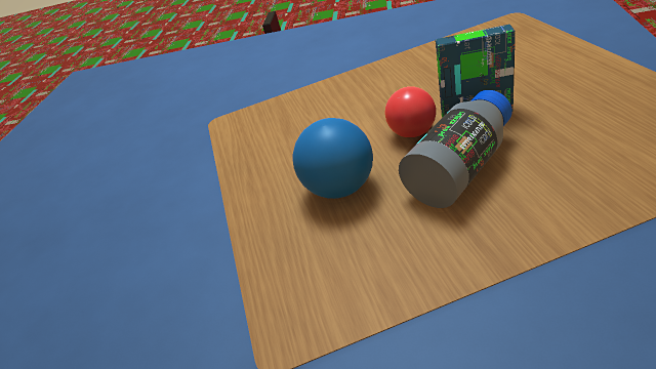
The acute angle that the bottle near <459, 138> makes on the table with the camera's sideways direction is 50°.
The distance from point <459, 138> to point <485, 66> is 9cm.
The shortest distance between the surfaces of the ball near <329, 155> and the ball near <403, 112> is 3cm.
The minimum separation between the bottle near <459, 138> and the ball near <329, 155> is 2cm.
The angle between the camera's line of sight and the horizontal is 38°.
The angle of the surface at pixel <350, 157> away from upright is 27°.
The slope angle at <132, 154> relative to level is 0°.
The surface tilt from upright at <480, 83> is 0°.
